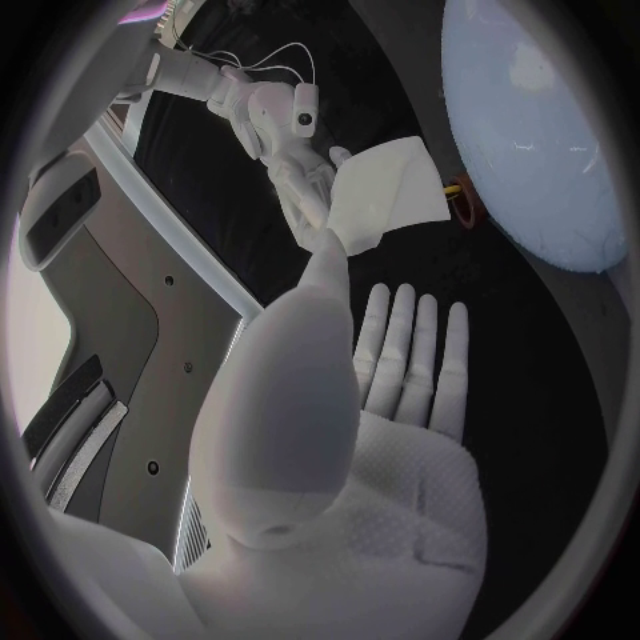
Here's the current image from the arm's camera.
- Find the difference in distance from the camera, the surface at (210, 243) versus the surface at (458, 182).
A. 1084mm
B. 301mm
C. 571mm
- A.
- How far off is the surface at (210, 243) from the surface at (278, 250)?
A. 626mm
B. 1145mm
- A.
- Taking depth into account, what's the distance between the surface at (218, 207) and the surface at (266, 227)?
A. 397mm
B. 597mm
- A.
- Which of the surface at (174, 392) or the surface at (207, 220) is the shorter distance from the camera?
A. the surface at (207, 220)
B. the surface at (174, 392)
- B.
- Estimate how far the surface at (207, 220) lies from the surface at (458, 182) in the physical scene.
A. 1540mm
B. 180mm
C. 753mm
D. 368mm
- A.
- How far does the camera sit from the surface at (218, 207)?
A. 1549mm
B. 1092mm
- B.
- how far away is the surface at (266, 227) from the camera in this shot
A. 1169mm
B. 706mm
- A.
